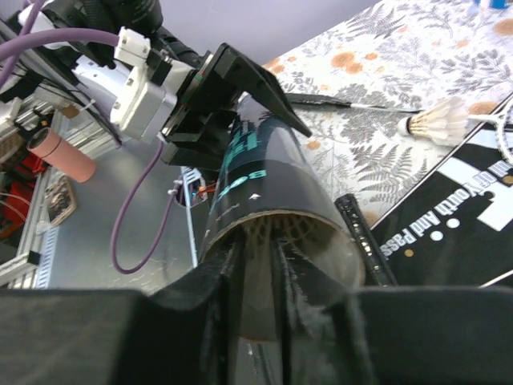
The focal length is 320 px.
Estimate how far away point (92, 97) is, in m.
0.723
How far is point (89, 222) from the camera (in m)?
0.674
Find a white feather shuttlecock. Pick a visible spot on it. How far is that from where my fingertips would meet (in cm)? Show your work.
Where the fingertips would meet: pixel (255, 237), depth ≈ 14.9 cm
White feather shuttlecock: pixel (442, 123), depth ≈ 39.4 cm
Ahead = object depth − fingertip depth = 39.4 − 14.9 = 24.5 cm
Right of the fingertips ≈ 23.4 cm
Down from the fingertips ≈ -11.1 cm
Straight-line distance = √(ahead² + right² + down²) = √(24.5² + 23.4² + (-11.1)²) = 35.7 cm
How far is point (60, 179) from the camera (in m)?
0.803
